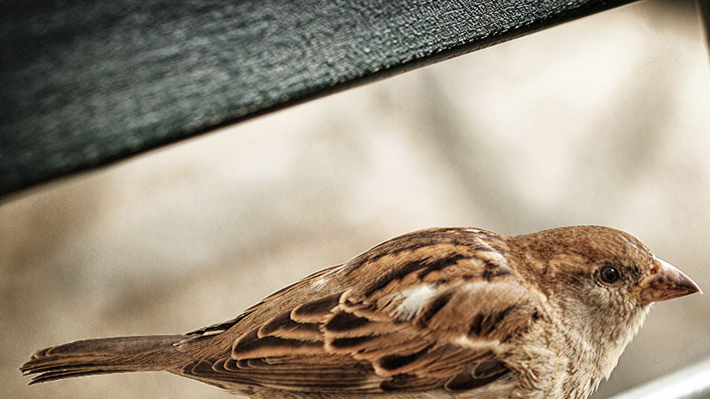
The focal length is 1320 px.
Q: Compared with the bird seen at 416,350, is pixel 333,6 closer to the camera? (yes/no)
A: Yes
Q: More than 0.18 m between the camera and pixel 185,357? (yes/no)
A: Yes
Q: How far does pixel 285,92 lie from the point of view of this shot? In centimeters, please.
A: 20.2
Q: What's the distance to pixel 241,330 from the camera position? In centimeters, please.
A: 27.9
